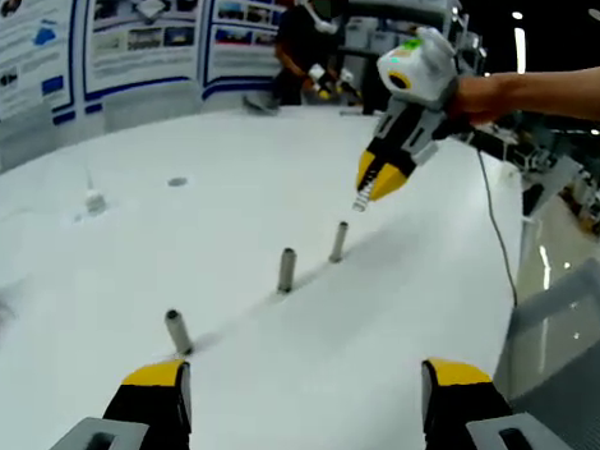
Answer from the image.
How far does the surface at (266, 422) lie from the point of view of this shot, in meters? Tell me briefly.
Roughly 0.178 meters.
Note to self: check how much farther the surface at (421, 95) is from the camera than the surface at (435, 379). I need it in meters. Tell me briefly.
It's 0.149 meters deeper.
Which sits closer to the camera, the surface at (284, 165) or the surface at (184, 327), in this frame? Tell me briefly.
The surface at (184, 327).
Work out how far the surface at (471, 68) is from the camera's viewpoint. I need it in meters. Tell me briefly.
2.452 meters.
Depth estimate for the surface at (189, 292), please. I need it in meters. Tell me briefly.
Around 0.283 meters.
